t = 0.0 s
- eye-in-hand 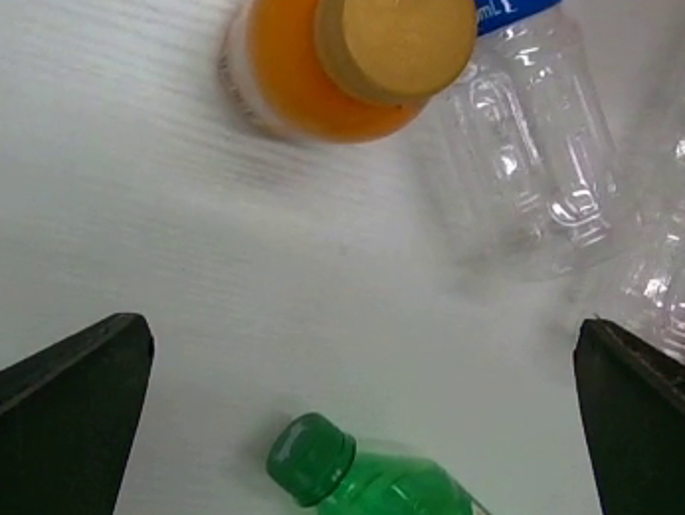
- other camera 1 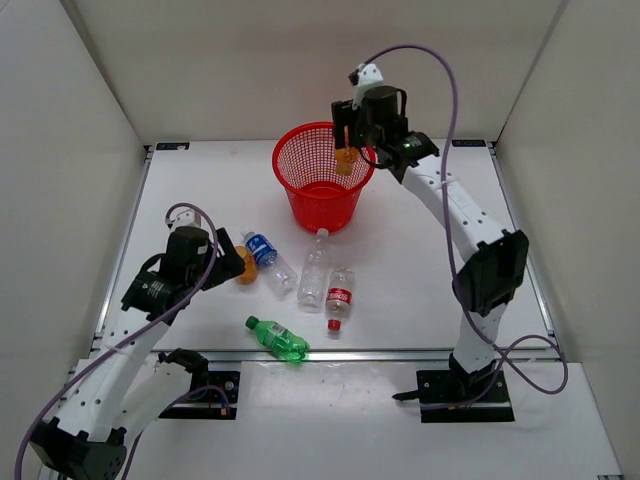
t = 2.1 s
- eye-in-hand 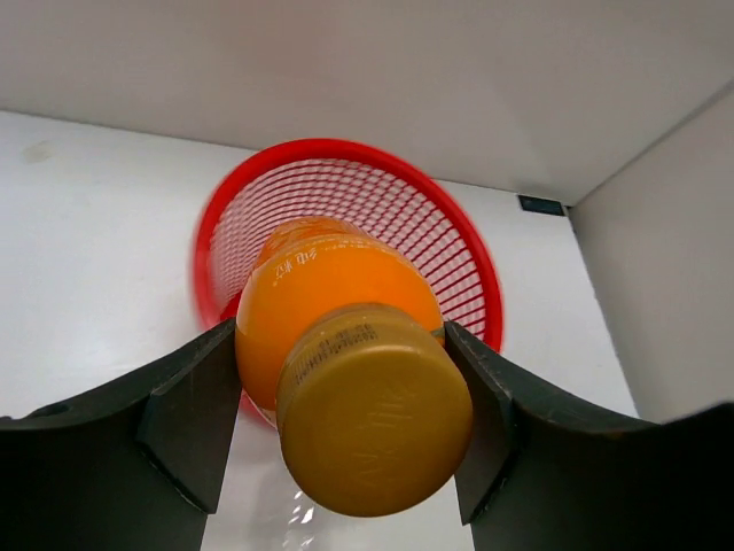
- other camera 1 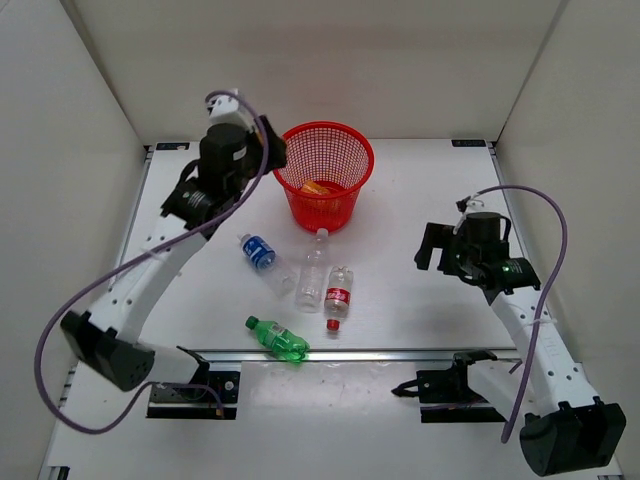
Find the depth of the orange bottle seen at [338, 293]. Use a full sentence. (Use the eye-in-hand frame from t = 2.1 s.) The orange bottle seen at [338, 293] appears at a camera distance of 112 mm.
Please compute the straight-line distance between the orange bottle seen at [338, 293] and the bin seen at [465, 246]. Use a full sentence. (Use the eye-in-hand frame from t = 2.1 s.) The orange bottle seen at [338, 293] and the bin seen at [465, 246] are 352 mm apart.
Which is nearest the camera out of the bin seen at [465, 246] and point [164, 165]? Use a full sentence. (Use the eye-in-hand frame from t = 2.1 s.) Looking at the bin seen at [465, 246] and point [164, 165], what sits nearer the lens is the bin seen at [465, 246].
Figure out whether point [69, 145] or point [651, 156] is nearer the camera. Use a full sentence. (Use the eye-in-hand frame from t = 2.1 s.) Comparing point [651, 156] and point [69, 145], the smaller distance from the camera belongs to point [69, 145].
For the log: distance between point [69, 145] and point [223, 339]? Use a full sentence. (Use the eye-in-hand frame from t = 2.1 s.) distance from point [69, 145] to point [223, 339] is roughly 526 mm
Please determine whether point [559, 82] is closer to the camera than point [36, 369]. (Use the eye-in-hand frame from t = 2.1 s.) no
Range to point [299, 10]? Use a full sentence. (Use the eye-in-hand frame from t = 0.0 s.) The camera is separated from point [299, 10] by 214 mm.
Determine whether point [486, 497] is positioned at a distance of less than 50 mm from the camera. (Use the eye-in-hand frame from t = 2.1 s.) no
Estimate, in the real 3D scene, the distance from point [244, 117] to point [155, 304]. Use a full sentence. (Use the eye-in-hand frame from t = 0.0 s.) Point [244, 117] and point [155, 304] sit about 79 mm from each other.
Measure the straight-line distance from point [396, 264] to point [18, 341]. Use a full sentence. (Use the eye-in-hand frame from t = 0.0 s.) The straight-line distance between point [396, 264] and point [18, 341] is 148 mm.
